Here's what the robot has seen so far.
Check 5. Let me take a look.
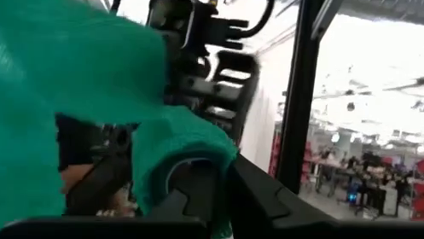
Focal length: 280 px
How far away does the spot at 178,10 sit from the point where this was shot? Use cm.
~23.7 centimetres
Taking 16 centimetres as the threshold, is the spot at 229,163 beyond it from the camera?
No
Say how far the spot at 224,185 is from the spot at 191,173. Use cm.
~1.6 centimetres
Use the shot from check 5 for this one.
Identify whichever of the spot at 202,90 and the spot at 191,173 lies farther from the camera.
The spot at 202,90
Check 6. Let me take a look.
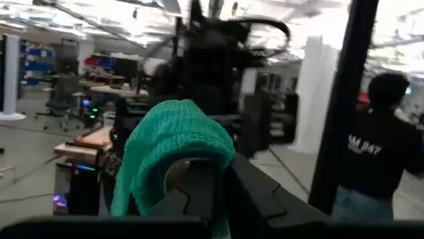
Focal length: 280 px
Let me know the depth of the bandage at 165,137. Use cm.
~9.9 centimetres
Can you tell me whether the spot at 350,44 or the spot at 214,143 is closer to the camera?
The spot at 214,143
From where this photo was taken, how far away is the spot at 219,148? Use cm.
~9.4 centimetres
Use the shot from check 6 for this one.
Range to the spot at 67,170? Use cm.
~213.2 centimetres
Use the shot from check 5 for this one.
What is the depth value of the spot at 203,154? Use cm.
~9.4 centimetres
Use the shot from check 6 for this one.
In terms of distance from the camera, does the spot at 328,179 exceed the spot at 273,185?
Yes
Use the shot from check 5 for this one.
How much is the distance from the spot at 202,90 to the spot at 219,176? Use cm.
~11.2 centimetres
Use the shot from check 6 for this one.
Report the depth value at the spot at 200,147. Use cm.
~9.3 centimetres
